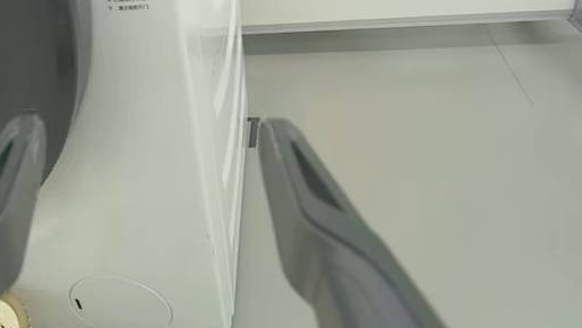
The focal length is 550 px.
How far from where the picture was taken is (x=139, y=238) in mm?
467

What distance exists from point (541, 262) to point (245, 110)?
0.406m

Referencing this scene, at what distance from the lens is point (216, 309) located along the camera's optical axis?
536mm

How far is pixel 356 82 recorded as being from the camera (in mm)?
977

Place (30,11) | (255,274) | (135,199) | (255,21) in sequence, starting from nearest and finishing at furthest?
(30,11)
(135,199)
(255,274)
(255,21)

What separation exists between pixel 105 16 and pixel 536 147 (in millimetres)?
685

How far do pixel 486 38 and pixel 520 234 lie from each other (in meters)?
0.454

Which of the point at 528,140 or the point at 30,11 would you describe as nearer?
the point at 30,11

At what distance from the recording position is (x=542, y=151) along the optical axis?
2.789 ft

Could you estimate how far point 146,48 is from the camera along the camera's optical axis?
34.5 cm

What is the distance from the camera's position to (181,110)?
380 mm

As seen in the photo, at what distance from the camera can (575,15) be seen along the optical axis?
100.4 cm

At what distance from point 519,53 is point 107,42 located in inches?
33.66

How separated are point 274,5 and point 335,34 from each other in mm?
201

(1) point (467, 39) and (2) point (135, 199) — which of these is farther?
(1) point (467, 39)

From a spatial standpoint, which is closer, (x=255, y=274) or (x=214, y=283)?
(x=214, y=283)

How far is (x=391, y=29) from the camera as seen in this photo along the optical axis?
43.53 inches

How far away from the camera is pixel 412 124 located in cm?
89.2

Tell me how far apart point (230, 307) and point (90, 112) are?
0.960 feet

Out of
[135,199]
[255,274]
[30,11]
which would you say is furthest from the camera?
[255,274]

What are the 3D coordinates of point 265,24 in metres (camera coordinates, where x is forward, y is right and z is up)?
(0.952, -0.041, 0.237)

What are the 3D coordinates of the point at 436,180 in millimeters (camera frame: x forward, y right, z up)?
(804, 178, -17)

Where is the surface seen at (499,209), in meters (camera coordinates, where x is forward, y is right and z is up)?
(0.768, 0.238, -0.049)
